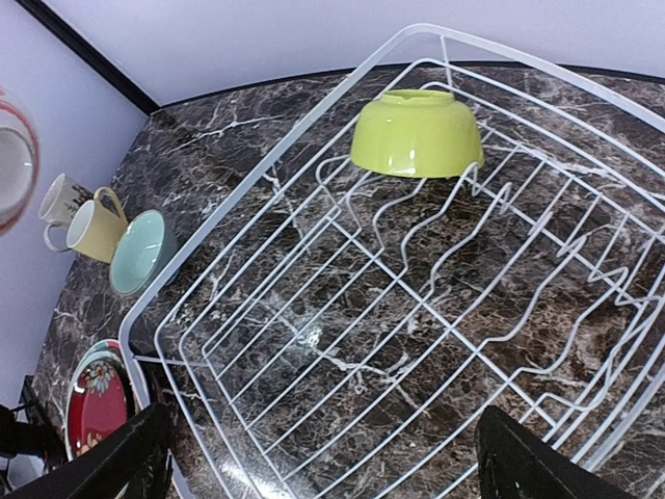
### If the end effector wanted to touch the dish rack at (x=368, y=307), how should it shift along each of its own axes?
right by 1.6in, then down by 3.7in, then forward by 7.9in

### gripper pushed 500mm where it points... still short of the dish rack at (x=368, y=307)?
no

